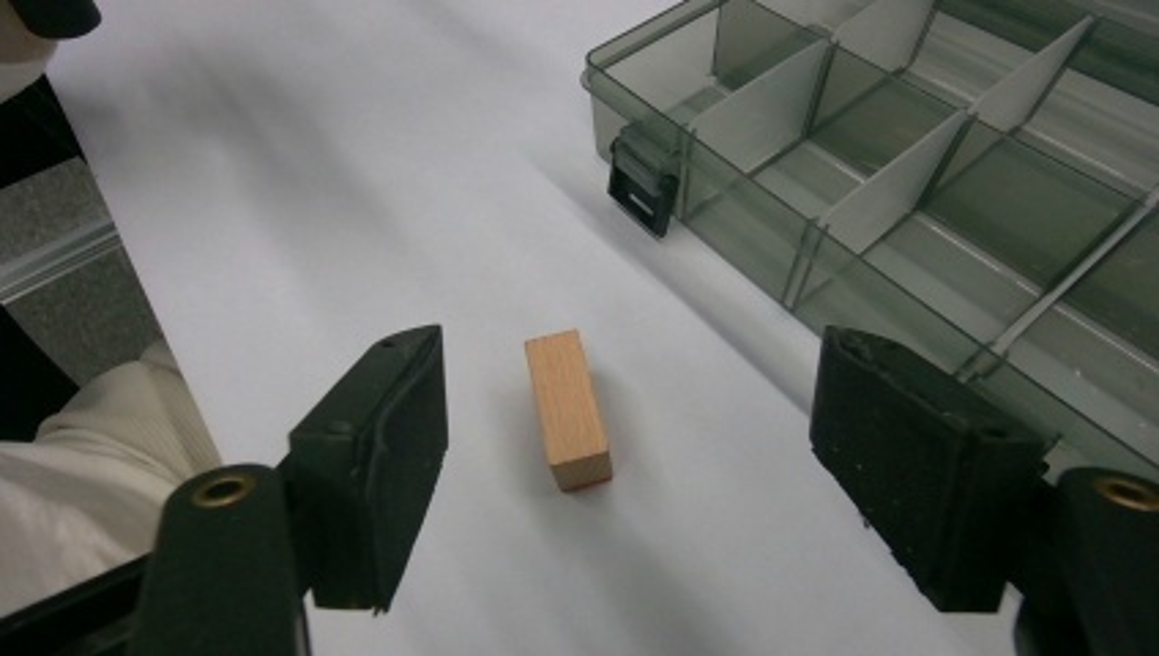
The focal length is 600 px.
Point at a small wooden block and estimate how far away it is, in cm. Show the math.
Location: (567, 408)
Endpoints: (548, 334), (587, 488)
Size in pixels = sqrt((587 - 548)^2 + (488 - 334)^2) = 159 px
True size ≈ 4.2 cm
Distance from the camera = focal length * true size / size in pixels = 600 * 4.2 / 159 = 15.8 cm
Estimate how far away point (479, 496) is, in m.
0.162
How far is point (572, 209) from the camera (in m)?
0.215
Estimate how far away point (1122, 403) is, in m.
0.161
